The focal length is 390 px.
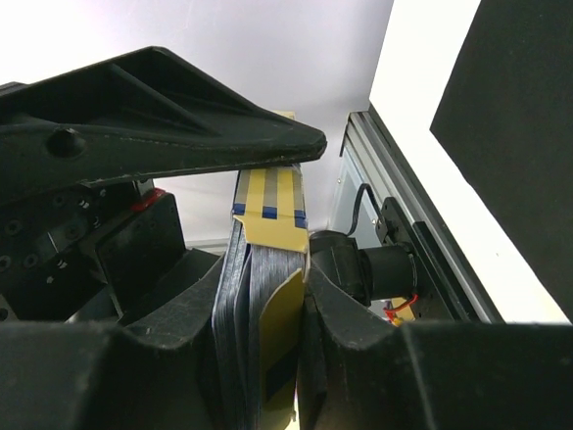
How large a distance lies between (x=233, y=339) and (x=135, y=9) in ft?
1.733

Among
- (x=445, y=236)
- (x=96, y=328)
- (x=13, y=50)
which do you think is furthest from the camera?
(x=13, y=50)

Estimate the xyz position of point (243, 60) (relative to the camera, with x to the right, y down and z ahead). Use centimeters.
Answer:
(-6.3, -22.6, 55.7)

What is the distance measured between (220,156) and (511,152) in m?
0.276

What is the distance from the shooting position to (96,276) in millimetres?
172

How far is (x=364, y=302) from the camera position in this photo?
42.7 centimetres

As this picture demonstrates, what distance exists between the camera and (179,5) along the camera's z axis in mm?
491

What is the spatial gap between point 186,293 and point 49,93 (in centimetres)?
7.8

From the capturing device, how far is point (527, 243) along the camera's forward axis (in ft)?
0.988

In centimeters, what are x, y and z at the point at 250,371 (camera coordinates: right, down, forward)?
(-0.8, 3.6, 9.0)

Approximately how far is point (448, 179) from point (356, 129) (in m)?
0.259

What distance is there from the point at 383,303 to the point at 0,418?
1.798ft

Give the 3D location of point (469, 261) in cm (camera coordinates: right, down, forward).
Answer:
(17.5, 4.4, 37.2)

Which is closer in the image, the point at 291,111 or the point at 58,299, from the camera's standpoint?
the point at 58,299

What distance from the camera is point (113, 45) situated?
0.508m

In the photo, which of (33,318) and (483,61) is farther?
(483,61)

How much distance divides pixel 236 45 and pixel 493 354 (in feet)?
1.882

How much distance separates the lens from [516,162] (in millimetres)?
304

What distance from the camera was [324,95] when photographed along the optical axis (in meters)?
0.617

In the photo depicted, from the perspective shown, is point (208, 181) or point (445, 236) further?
point (208, 181)

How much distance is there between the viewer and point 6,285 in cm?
12.8

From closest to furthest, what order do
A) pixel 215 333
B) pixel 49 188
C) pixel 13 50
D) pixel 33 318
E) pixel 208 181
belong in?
pixel 215 333 → pixel 49 188 → pixel 33 318 → pixel 13 50 → pixel 208 181

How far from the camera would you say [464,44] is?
0.352 metres
